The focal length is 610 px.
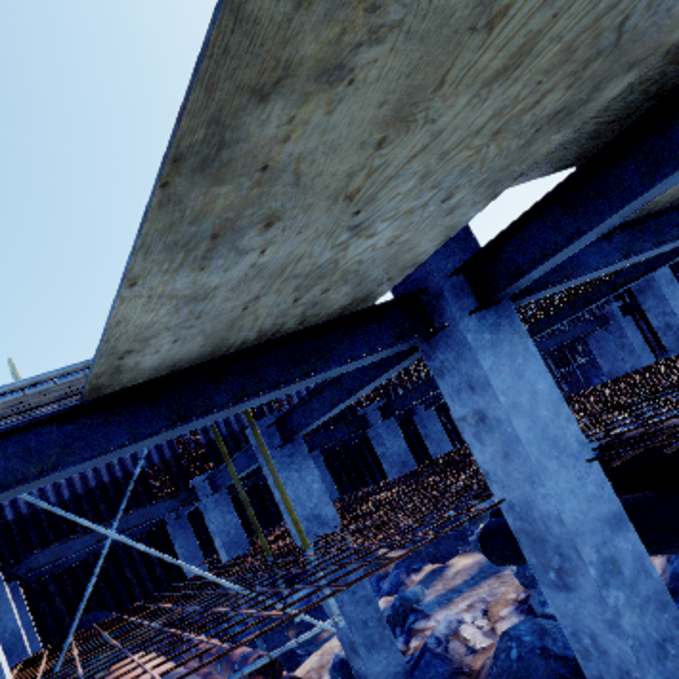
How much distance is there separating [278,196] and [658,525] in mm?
5924

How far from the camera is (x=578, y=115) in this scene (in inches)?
130

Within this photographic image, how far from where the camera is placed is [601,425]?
23.7 feet

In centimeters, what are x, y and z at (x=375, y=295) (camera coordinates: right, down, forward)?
(25, -32, 479)

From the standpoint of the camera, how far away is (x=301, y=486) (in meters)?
9.30

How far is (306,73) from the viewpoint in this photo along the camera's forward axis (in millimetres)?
1880

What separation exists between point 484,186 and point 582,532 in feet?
9.37

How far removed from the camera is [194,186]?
2127mm

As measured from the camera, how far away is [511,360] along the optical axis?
523 centimetres

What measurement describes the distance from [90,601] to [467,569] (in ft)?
44.9

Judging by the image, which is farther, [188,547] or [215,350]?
[188,547]

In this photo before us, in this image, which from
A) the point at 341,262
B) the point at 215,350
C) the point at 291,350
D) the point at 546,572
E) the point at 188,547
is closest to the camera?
the point at 341,262

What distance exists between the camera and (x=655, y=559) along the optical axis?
29.4 feet

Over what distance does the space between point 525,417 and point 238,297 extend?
109 inches

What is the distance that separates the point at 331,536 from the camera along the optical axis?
8.35 m

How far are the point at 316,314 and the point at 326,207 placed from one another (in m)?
1.72

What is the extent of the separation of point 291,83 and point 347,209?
43.7 inches

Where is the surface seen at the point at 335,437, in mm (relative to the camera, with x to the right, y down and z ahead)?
(-174, 2558, 15768)

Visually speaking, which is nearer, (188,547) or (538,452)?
(538,452)

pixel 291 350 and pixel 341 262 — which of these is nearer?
pixel 341 262

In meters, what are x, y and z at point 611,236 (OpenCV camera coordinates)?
(2.73, -1.03, 6.79)

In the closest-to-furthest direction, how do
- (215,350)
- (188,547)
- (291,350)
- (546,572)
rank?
1. (215,350)
2. (291,350)
3. (546,572)
4. (188,547)

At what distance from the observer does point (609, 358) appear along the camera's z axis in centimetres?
2791
